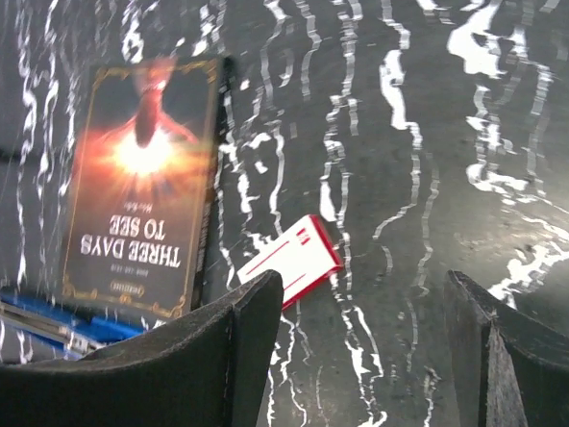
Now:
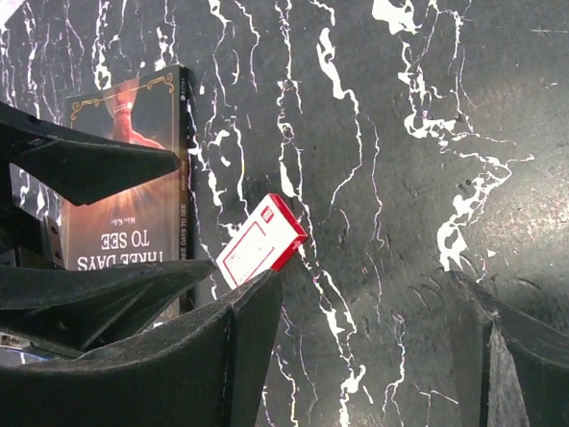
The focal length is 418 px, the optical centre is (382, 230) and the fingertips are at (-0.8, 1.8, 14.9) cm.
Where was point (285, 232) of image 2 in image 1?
[321, 258]
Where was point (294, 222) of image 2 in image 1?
[331, 249]
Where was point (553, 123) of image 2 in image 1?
out of view
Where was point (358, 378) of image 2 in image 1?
[378, 424]
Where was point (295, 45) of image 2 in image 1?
[358, 61]
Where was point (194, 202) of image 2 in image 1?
[219, 202]
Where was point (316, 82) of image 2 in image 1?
[376, 105]
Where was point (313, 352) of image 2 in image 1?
[332, 388]
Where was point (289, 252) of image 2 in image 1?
[321, 280]
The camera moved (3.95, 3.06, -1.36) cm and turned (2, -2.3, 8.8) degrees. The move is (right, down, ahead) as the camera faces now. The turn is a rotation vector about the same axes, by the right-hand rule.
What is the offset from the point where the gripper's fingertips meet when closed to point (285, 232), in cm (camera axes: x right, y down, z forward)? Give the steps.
Same point in image 1: (321, 258)
Lens distortion: small
Without the rotation = (321, 258) rotated by (-2, 2.3, -8.8) degrees = (344, 280)
Shift in x = 344 - 285 = 59 px
Pixels from centre = 344 - 382 = -38 px
Depth = (focal length * move right - pixels from centre * move ahead) / shift = (418 * 3.95 - (-38) * (-1.36)) / 59 = (1651.1 - 51.68) / 59 = 1599.42 / 59 = 27.1 cm
Right of the camera = (x - centre x) * depth / focal length = (285 - 382) * 27.1 / 418 = -6.3 cm
Down from the camera = (y - centre y) * depth / focal length = (232 - 230) * 27.1 / 418 = 0.1 cm
From the fingertips = (right, down, depth) - fingertips = (-6.3, 0.1, 27.1) - (-0.8, 1.8, 14.9) = (-5.5, -1.7, 12.2) cm
Between the fingers? no
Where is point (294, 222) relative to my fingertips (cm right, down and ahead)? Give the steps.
Same point in image 1: (331, 249)
Lens distortion: small
Without the rotation = (331, 249) rotated by (-2, 2.3, -8.8) degrees = (352, 270)
Shift in x = 352 - 294 = 58 px
Pixels from centre = 352 - 382 = -30 px
Depth = (focal length * move right - pixels from centre * move ahead) / shift = (418 * 3.95 - (-30) * (-1.36)) / 58 = (1651.1 - 40.8) / 58 = 1610.3 / 58 = 27.8 cm
Right of the camera = (x - centre x) * depth / focal length = (294 - 382) * 27.8 / 418 = -5.9 cm
Down from the camera = (y - centre y) * depth / focal length = (222 - 230) * 27.8 / 418 = -0.5 cm
From the fingertips = (right, down, depth) - fingertips = (-5.9, -0.5, 27.8) - (-0.8, 1.8, 14.9) = (-5.1, -2.3, 12.9) cm
Between the fingers? no
